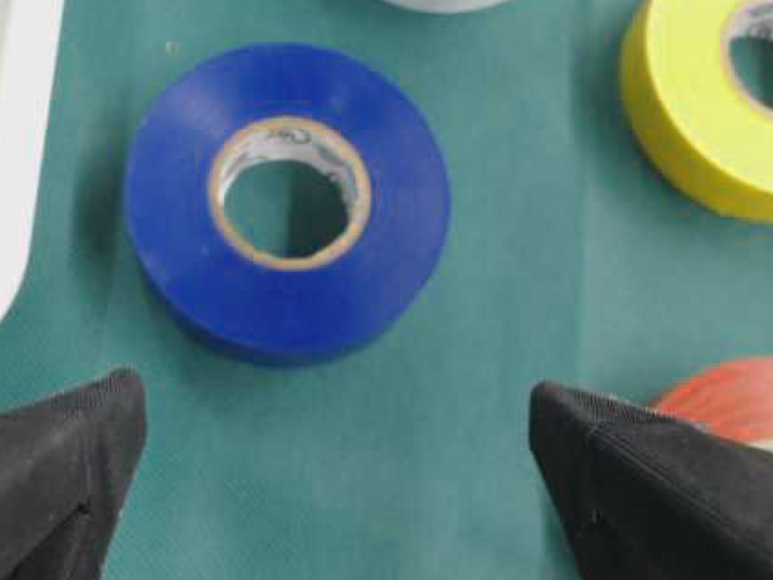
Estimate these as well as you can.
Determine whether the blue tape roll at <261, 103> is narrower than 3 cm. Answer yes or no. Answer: No
